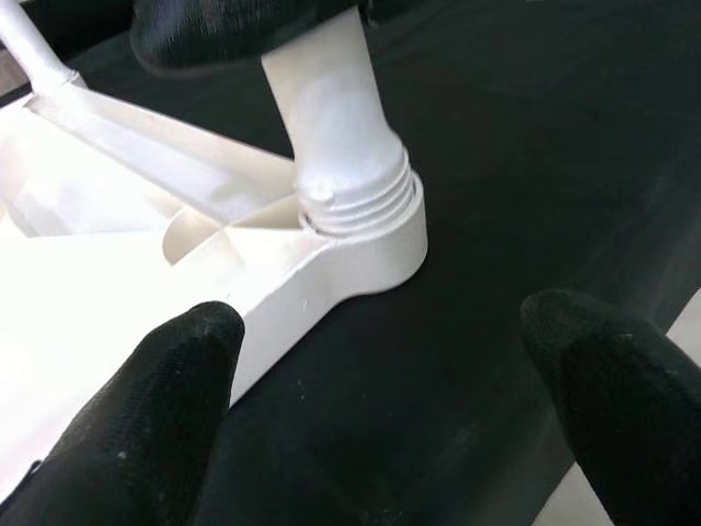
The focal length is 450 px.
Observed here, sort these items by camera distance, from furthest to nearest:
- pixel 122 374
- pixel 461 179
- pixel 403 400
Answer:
pixel 461 179, pixel 403 400, pixel 122 374

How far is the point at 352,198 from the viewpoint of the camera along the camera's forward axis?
18.2 cm

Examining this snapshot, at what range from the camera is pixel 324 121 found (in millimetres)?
167

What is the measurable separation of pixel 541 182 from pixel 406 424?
0.507 ft

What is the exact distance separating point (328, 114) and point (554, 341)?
11.6cm

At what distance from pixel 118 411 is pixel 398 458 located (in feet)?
0.403

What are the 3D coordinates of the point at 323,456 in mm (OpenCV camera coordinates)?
(-11, 71, 169)

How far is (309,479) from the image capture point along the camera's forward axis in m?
0.164

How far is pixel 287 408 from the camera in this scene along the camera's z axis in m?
0.186

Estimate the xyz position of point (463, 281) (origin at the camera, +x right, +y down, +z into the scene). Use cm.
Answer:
(5.2, 0.7, 21.1)

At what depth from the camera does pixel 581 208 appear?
22.9 centimetres

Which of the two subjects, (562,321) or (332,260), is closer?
(562,321)

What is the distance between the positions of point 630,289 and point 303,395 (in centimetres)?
15.1

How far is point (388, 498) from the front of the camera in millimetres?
157

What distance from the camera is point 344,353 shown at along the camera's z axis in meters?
0.198

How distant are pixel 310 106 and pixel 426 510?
0.146m

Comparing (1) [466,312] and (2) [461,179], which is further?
(2) [461,179]

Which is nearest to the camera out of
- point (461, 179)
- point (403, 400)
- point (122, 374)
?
point (122, 374)

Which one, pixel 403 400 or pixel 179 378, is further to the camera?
pixel 403 400

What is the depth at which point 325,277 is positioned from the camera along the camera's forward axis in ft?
0.655

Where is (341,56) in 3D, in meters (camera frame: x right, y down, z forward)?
(-0.004, -0.071, 0.152)

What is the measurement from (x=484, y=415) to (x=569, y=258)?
0.089 meters

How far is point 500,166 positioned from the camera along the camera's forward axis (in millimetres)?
264
